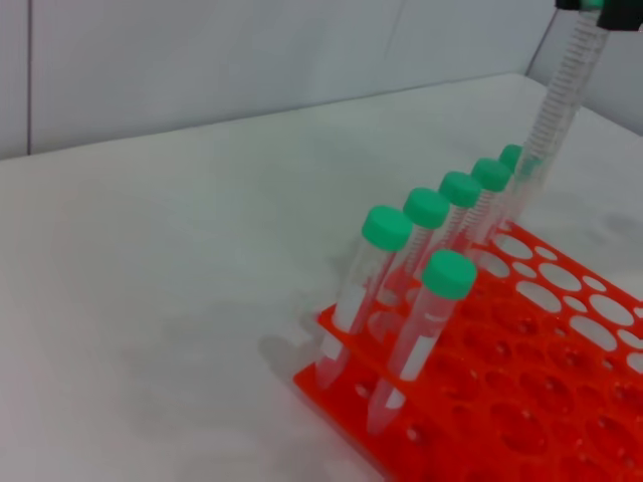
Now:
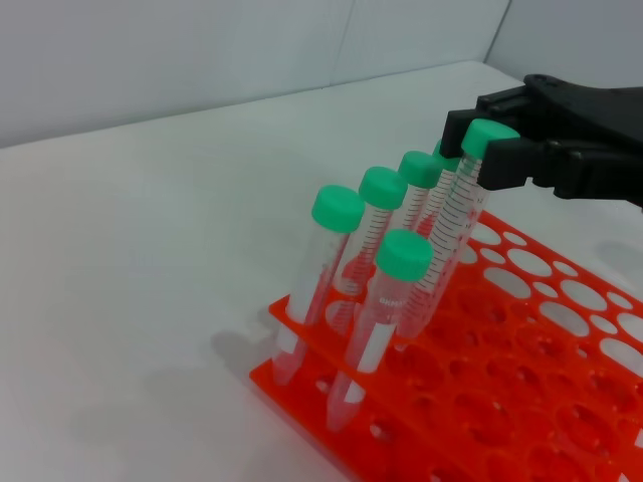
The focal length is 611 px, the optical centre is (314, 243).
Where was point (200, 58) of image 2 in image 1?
[250, 69]
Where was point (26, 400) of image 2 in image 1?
[92, 389]
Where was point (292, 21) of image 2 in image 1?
[339, 34]
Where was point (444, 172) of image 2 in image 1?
[486, 193]
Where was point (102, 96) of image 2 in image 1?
[159, 104]
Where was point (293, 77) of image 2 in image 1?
[337, 87]
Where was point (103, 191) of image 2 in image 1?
[159, 195]
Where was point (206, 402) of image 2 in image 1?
[253, 400]
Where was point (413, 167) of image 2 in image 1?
[454, 188]
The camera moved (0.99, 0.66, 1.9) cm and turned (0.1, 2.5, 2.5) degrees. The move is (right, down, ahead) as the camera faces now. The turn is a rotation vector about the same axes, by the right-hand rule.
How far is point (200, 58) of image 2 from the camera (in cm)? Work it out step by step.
Match in image 1: (250, 69)
Lens distortion: small
Corrected for the turn = (250, 69) rotated by (-0.1, -2.5, -2.5) degrees = (215, 73)
Parallax in x = 215 - 200 = 15 px
Pixels from centre = 215 - 314 = -99 px
Depth = (focal length * move right - pixels from centre * move ahead) / parallax = (611 * 0.99 - (-99) * 1.9) / 15 = (604.89 - (-188.1)) / 15 = 792.99 / 15 = 52.9 cm
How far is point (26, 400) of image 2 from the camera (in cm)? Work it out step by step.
Match in image 1: (92, 389)
Lens distortion: small
Corrected for the turn = (92, 389) rotated by (-0.1, -2.5, -2.5) degrees = (68, 403)
Parallax in x = 68 - 26 = 42 px
Pixels from centre = 68 - 314 = -246 px
Depth = (focal length * move right - pixels from centre * move ahead) / parallax = (611 * 0.99 - (-246) * 1.9) / 42 = (604.89 - (-467.4)) / 42 = 1072.29 / 42 = 25.5 cm
